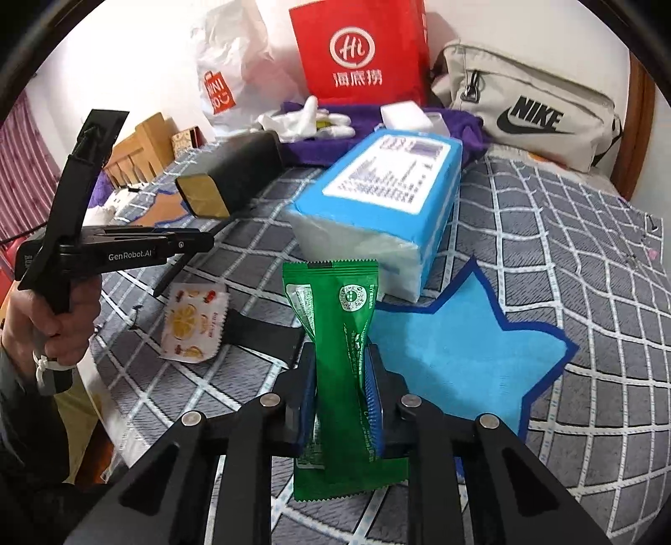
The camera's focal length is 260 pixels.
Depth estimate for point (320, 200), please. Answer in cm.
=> approx. 15.5cm
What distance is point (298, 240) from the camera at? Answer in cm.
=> approx. 17.4cm
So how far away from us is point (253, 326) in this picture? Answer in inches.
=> approx. 6.6in
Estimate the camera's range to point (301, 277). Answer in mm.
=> approx. 131mm
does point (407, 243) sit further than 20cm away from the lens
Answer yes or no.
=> no
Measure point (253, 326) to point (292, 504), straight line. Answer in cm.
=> approx. 11.6cm
